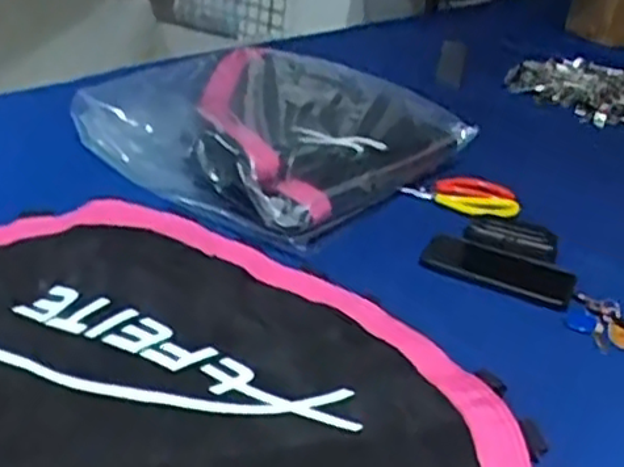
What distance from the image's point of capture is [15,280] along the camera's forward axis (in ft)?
2.558

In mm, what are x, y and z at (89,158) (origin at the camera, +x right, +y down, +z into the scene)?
(-284, -97, 1013)

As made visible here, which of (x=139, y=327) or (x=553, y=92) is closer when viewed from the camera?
(x=139, y=327)

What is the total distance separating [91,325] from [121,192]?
0.321 meters

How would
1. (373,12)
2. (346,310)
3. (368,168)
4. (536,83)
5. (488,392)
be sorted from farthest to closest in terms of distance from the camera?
(373,12)
(536,83)
(368,168)
(346,310)
(488,392)

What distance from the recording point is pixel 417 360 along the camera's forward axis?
2.320 feet

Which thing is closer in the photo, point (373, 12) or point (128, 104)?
point (128, 104)

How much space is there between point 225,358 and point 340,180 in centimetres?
34.0

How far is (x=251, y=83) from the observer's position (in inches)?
41.55

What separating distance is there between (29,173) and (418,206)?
0.507 meters

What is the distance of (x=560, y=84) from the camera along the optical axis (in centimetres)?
151.9

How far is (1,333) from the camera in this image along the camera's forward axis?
0.684 meters

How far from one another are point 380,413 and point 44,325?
1.005 ft

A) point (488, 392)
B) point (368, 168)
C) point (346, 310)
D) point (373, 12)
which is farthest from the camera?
point (373, 12)

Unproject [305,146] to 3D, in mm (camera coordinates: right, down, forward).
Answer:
(-8, -105, 942)

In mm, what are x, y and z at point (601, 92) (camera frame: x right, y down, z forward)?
(582, -285, 1553)

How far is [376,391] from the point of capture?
0.663 m

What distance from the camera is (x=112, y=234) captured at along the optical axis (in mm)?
814

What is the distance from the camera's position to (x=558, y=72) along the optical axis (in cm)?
149.6

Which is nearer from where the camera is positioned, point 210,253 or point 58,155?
point 210,253

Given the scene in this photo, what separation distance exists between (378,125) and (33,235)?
1.593 ft

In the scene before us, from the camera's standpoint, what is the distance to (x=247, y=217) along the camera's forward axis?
34.31 inches

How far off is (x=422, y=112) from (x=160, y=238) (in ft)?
1.386
